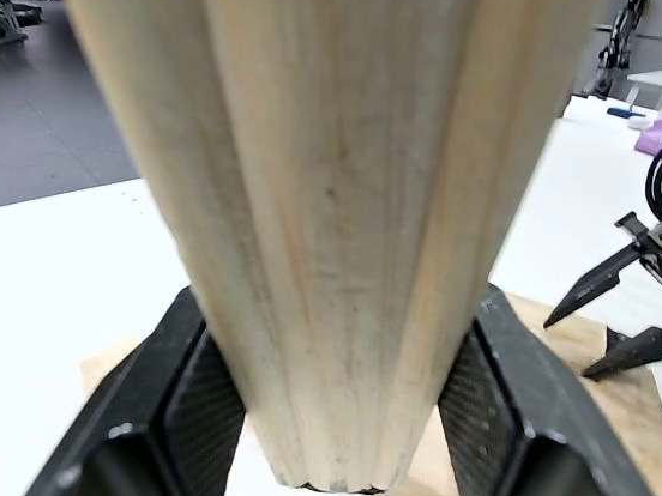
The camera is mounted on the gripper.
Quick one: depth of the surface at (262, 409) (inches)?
Somewhere near 3.0 in.
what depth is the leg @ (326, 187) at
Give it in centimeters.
Roughly 4.8 cm from the viewpoint.
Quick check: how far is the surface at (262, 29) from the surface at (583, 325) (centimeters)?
Somewhere around 31.7 cm.
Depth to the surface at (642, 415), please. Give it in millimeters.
About 210 mm.
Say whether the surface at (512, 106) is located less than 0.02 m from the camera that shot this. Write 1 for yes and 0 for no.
0
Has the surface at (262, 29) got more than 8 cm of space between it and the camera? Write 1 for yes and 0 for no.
0
